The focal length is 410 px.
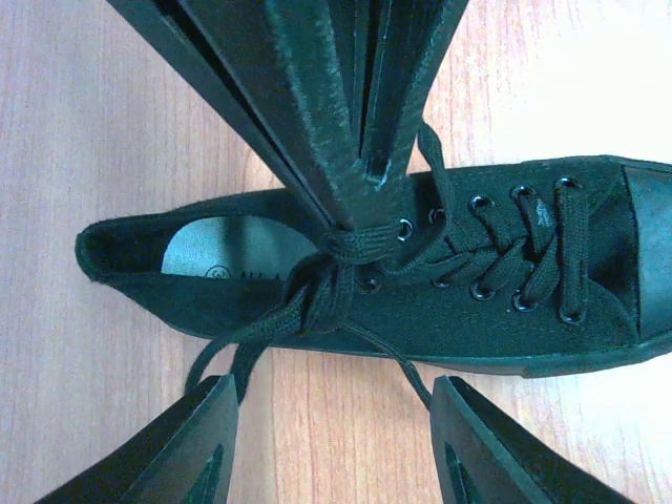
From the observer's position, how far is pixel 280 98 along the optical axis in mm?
64

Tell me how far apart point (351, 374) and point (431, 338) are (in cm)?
5.2

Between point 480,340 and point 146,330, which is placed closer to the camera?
point 480,340

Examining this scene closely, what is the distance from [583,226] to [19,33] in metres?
0.325

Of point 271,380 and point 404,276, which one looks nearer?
point 404,276

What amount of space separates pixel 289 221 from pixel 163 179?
4.37 inches

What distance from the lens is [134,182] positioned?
0.742 feet

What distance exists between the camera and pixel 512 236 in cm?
15.0

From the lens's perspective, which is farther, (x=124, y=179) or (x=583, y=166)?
(x=124, y=179)

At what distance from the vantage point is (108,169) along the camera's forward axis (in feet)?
0.753

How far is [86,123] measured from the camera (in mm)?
235

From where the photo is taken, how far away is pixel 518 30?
20.8cm

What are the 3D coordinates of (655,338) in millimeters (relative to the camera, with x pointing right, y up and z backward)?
(116, -30, -146)

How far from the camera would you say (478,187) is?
0.156 meters

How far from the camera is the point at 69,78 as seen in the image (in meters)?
0.241

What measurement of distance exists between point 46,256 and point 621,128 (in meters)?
0.307

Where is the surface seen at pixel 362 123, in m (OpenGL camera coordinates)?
(0.007, 0.029, -0.091)

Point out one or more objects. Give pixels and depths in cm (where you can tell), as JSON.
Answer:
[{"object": "shoe", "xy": [494, 336], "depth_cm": 15.9}, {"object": "laces", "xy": [504, 263]}, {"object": "small eyelets", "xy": [480, 202], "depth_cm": 15.4}, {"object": "insole", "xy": [210, 247], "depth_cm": 19.4}]
